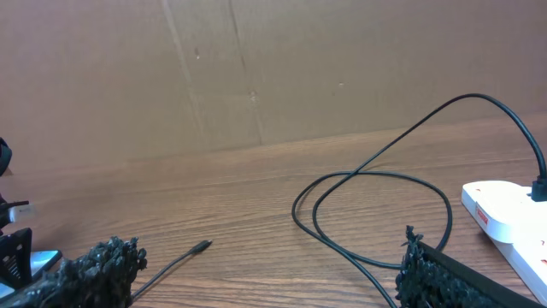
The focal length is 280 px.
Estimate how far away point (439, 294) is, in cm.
7.6
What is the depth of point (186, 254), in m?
0.37
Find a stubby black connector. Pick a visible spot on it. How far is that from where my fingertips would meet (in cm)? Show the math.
Where the fingertips would meet: pixel (270, 254), depth ≈ 9.5 cm
Stubby black connector: pixel (538, 196), depth ≈ 26.9 cm
Forward = object depth − fingertip depth = 26.9 − 9.5 = 17.4 cm
Right of the fingertips ≈ 26.3 cm
Down from the fingertips ≈ 0.8 cm
Total distance = √(forward² + right² + down²) = √(17.4² + 26.3² + 0.8²) = 31.5 cm
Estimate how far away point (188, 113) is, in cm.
66.3
